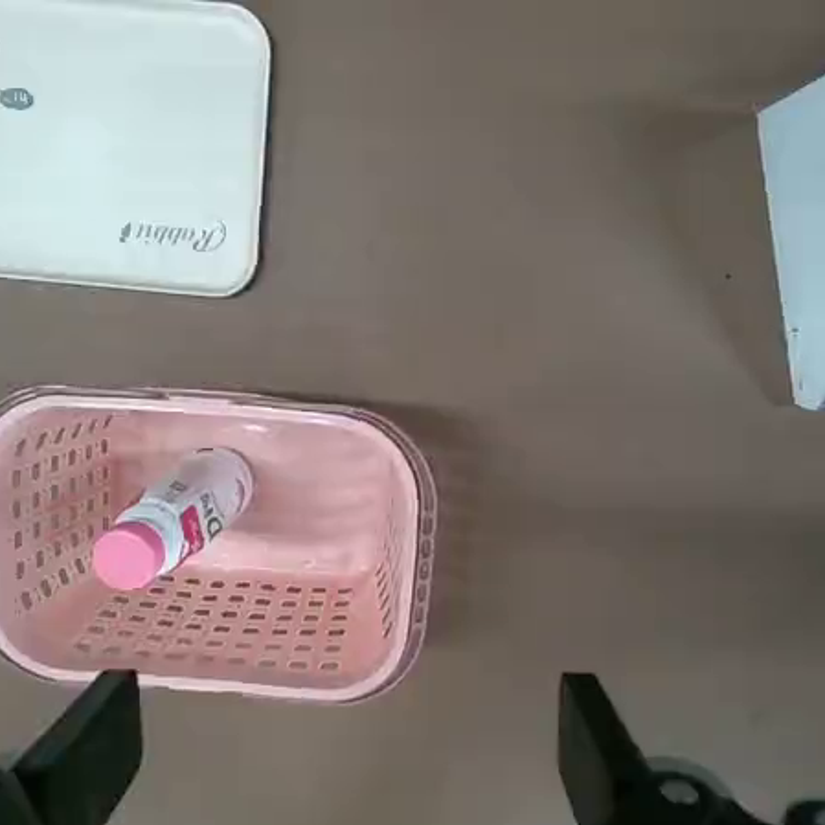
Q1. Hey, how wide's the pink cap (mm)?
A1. 41 millimeters, roughly.

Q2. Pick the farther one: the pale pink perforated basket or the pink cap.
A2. I think the pale pink perforated basket.

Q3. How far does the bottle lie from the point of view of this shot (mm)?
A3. The camera is 459 millimeters from the bottle.

